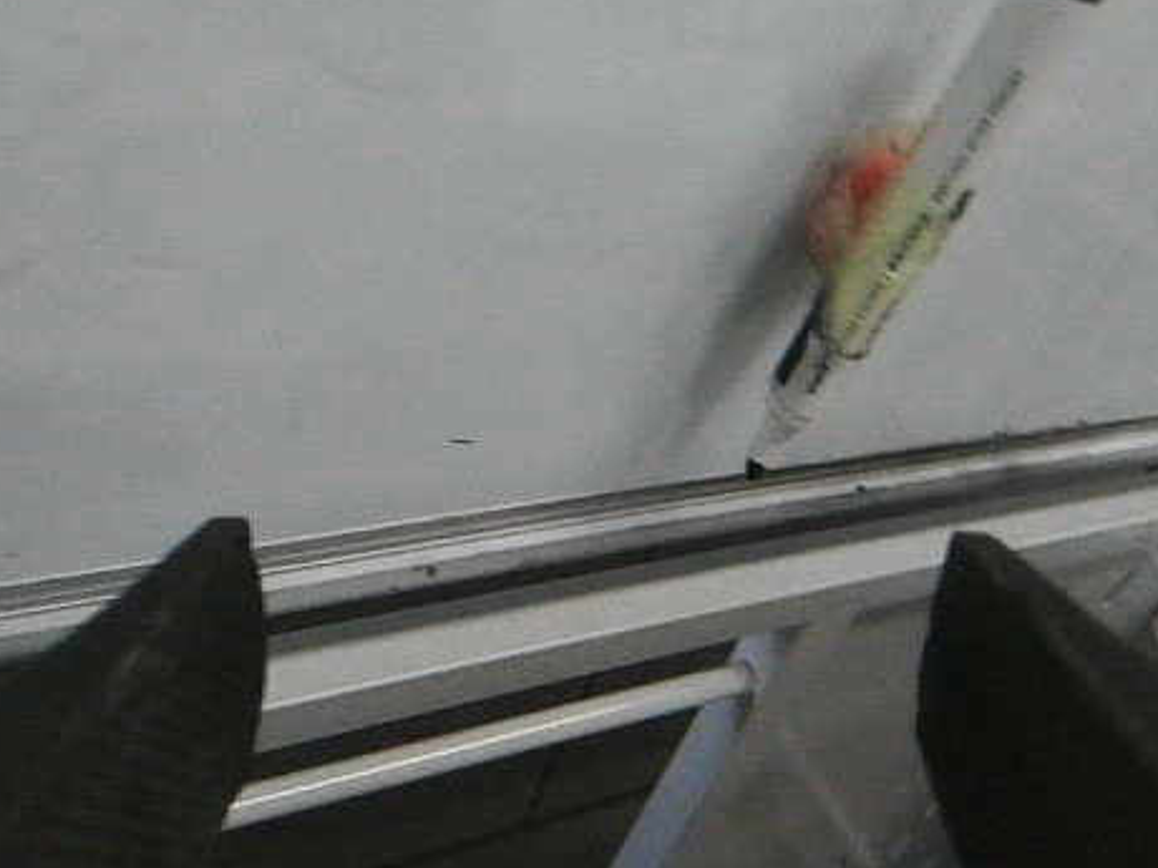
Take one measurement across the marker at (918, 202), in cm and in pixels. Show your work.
True span ≈ 1.4 cm
Endpoints: (890, 184), (953, 225)
Span in the image = √((953 - 890)² + (225 - 184)²) = 75 px
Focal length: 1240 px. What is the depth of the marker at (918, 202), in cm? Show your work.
Distance from the camera = focal length · true span / span in the image = 1240 · 1.4 / 75 = 23.1 cm
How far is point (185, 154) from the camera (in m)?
0.189
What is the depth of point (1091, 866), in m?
0.083
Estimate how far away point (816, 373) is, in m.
0.256
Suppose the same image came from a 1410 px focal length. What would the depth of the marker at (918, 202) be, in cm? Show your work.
Distance from the camera = focal length · true span / span in the image = 1410 · 1.4 / 75 = 26.3 cm
